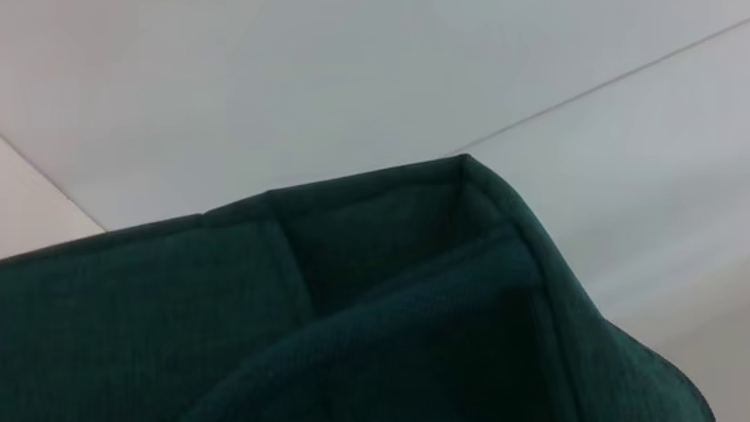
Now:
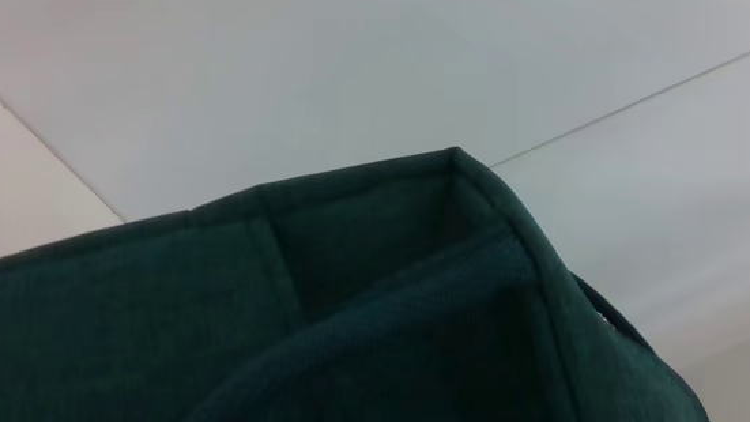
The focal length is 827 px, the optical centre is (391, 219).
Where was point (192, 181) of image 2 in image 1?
[163, 159]
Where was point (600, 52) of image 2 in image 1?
[584, 24]
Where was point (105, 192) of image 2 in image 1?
[71, 170]
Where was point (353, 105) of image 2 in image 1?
[330, 79]
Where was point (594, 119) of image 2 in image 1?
[577, 93]
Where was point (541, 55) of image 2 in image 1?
[523, 27]
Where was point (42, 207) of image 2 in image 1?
[2, 187]
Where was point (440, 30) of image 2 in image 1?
[420, 1]
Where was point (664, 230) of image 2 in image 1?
[646, 206]
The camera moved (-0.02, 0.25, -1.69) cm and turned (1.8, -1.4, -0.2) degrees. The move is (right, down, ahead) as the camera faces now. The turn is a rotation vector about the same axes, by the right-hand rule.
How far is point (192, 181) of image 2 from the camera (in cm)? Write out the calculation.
Match in image 1: (163, 159)
Lens distortion: small
With the camera's turn undone = (163, 159) rotated by (-1.8, 1.4, 0.2) degrees = (185, 185)
Shift in x = 185 - 192 = -7 px, too small to triangulate
Estimated depth ≈ 58.6 cm
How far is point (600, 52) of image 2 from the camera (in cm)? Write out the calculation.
Match in image 1: (584, 24)
Lens distortion: small
With the camera's turn undone = (584, 24) rotated by (-1.8, 1.4, 0.2) degrees = (605, 51)
Shift in x = 605 - 600 = 5 px, too small to triangulate
Estimated depth ≈ 63.1 cm
